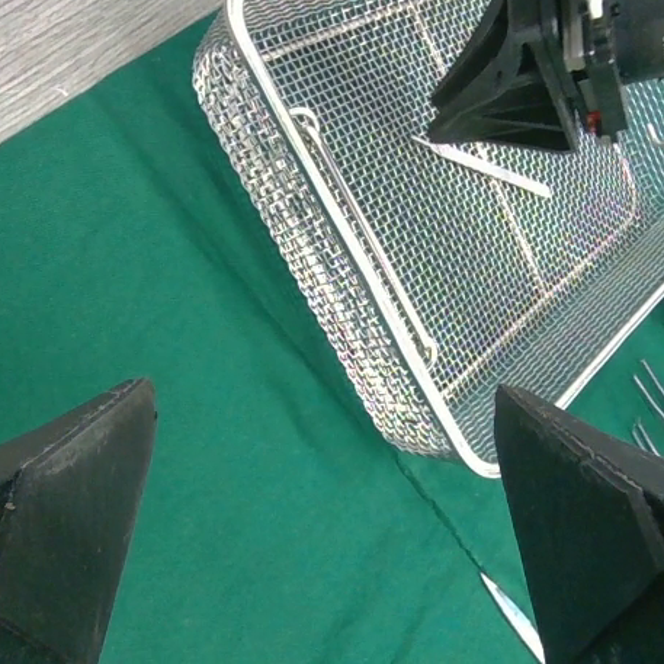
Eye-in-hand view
Projected onto the approach axis, the distance from the fingertips to the handle at x=304, y=118 comes to 14.8 cm.
The side offset from the fingertips to the handle at x=304, y=118 works out to 0.9 cm to the left.
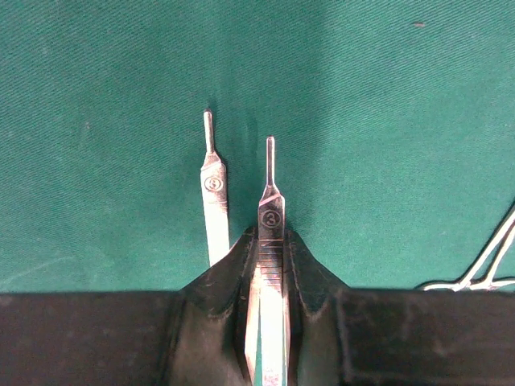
Projected onto the approach axis, the distance from the fingertips to the scissors at x=501, y=240 comes to 0.6 cm.
The side offset from the fingertips to the scissors at x=501, y=240 works out to 11.0 cm to the right.
